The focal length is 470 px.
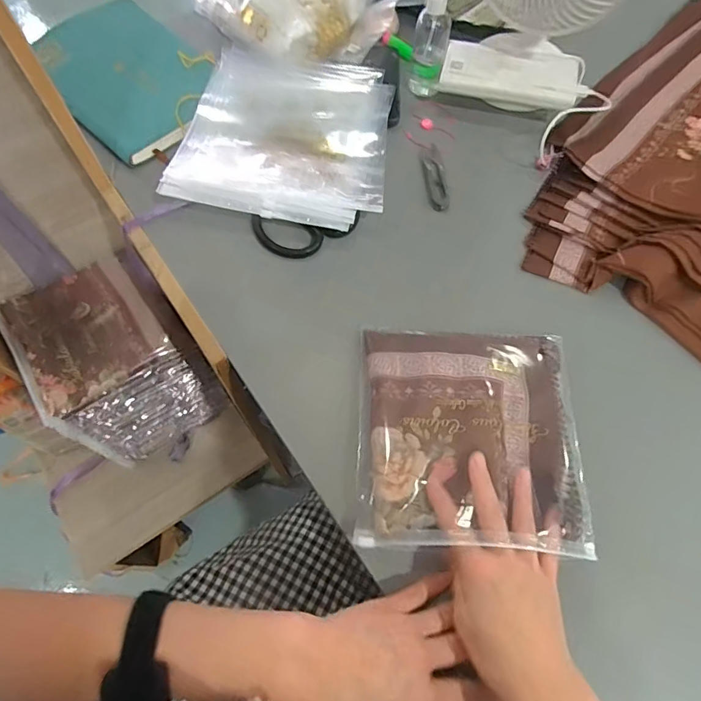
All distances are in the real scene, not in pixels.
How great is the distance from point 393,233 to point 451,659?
39.0cm

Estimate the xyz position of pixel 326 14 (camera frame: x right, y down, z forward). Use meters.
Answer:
(-0.032, -0.454, 0.629)

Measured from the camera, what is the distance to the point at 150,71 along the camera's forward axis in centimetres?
60.2

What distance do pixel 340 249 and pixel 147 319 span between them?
1.017 ft

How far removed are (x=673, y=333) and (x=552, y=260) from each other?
0.14 metres

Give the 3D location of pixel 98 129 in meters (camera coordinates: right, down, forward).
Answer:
(-0.290, -0.254, 0.536)

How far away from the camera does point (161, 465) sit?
797mm

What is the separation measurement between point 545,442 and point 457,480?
0.282 feet

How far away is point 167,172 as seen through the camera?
0.50 m

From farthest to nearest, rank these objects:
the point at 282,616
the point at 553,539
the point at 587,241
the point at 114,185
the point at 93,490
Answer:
the point at 93,490 > the point at 114,185 > the point at 587,241 > the point at 553,539 > the point at 282,616

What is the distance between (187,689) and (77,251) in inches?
22.64

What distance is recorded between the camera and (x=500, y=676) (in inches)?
11.45

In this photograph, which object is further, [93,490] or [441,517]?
[93,490]

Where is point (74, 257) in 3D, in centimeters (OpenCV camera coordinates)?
(-38.3, -12.9, 64.8)

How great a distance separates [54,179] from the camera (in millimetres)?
552

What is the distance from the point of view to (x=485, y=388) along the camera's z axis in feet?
1.36

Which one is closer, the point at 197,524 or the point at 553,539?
the point at 553,539

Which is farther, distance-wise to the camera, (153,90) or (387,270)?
(153,90)

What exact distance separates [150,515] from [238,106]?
2.084 feet

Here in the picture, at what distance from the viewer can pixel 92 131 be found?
0.53m

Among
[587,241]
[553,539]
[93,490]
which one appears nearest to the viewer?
[553,539]

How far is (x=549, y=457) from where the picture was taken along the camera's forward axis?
15.58 inches

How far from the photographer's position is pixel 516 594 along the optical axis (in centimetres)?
31.2
